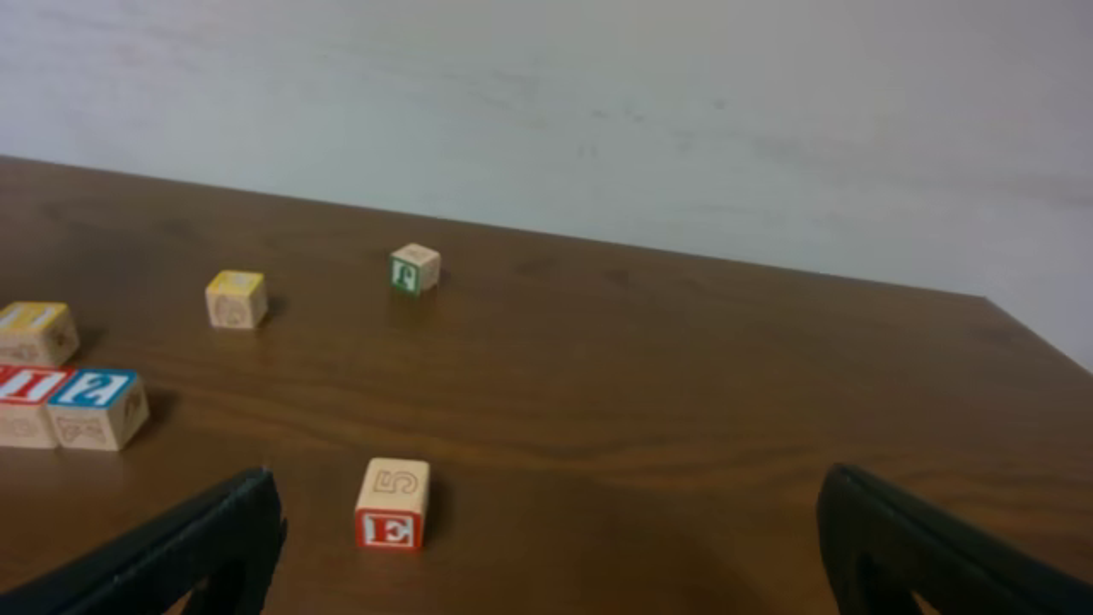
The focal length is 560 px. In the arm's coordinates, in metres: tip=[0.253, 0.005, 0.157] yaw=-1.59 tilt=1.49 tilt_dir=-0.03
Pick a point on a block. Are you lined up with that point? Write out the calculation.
Block: pixel (393, 501)
Where the gripper would land if lowered straight down: below the image
Offset right in the image ≈ -0.053 m
Offset up in the image ≈ 0.113 m
Image right, in the arm's axes = (cos(yaw), sin(yaw)) = (cos(-1.59), sin(-1.59)) = (-0.019, -1.000)
Image up, in the arm's axes = (-sin(yaw), cos(yaw)) = (1.000, -0.019)
Move = offset right × image right + offset up × image up = -0.053 × (-0.019, -1.000) + 0.113 × (1.000, -0.019) = (0.114, 0.051) m
Target = tip + move = (0.253, 0.005) + (0.114, 0.051) = (0.367, 0.056) m
Length of the move = √(0.114² + 0.051²) = 0.125 m
Lined up (within 0.02 m)? 0.125 ≥ 0.02, so no
